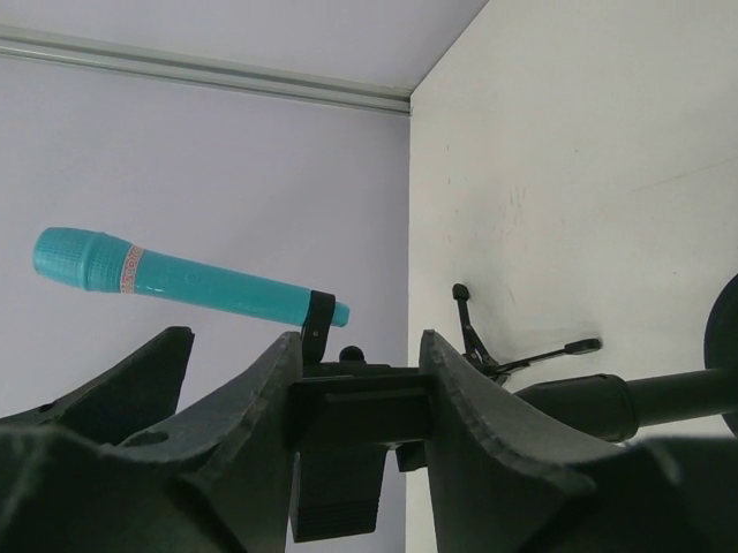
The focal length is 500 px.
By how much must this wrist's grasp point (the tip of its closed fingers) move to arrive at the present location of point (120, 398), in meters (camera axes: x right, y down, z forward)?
(-0.130, 0.045, 0.112)

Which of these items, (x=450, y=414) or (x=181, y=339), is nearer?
(x=450, y=414)

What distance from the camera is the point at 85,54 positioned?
2.155 ft

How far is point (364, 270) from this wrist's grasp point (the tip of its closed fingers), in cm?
60.1

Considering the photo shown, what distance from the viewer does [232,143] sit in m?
0.716

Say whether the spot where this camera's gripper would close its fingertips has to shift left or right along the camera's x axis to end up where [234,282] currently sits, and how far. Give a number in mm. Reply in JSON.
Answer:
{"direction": "left", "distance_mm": 103}

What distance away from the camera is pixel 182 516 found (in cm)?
5.3

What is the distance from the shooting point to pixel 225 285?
38.5cm

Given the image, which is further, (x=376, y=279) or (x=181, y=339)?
(x=376, y=279)

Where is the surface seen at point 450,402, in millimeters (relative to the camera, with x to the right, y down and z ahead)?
(15, 24, 93)

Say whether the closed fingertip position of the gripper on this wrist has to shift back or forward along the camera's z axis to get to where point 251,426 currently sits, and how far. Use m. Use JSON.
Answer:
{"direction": "back", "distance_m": 0.072}

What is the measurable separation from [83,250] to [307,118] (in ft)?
1.542

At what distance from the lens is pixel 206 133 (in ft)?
2.318

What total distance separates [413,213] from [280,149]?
0.219 metres

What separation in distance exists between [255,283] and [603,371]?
26.4 cm

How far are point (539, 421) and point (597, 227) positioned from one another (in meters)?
0.311

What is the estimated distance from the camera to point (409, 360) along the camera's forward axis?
69.5 cm

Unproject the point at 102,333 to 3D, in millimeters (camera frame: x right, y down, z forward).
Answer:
(-343, 74, 635)

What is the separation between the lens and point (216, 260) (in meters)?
0.688

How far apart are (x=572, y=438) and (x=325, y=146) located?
728 mm

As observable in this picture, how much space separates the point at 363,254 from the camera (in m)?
0.753

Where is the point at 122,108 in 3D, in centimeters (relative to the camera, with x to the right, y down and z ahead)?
(-33.6, -22.9, 67.7)

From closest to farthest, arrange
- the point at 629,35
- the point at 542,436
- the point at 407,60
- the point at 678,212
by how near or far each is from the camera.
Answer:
the point at 542,436 < the point at 678,212 < the point at 629,35 < the point at 407,60

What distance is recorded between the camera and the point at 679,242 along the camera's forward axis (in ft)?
0.954

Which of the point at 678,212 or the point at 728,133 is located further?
the point at 678,212

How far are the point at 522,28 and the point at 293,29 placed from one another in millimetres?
300

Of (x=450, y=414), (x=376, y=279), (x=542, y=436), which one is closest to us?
(x=542, y=436)
